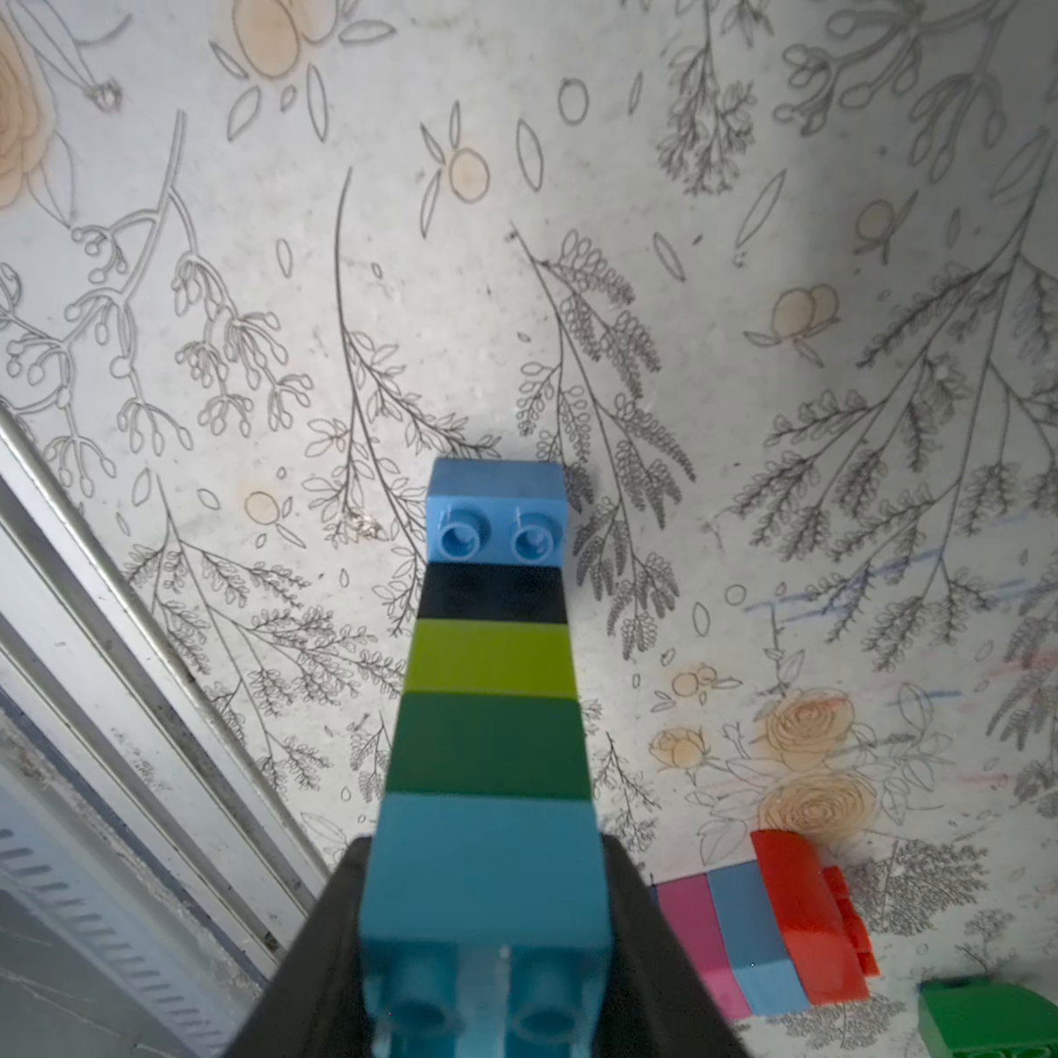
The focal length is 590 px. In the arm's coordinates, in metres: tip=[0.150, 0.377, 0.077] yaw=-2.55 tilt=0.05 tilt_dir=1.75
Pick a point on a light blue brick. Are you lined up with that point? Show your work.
Light blue brick: at (758, 957)
Going straight down, the gripper lands at: (492, 579)
Error right in the image ≈ 0.088 m
Error up in the image ≈ -0.118 m
Image right, in the arm's axes = (cos(yaw), sin(yaw)) = (cos(-2.55), sin(-2.55)) = (-0.830, -0.558)
Image up, in the arm's axes = (-sin(yaw), cos(yaw)) = (0.558, -0.830)
Move = error right × image right + error up × image up = 0.088 × (-0.830, -0.558) + (-0.118) × (0.558, -0.830) = (-0.139, 0.049) m
New position = tip + move = (0.150, 0.377) + (-0.139, 0.049) = (0.011, 0.426) m
Length of the move = √((-0.139)² + 0.049²) = 0.147 m
Lined up (within 0.02 m)? 0.147 ≥ 0.02, so no
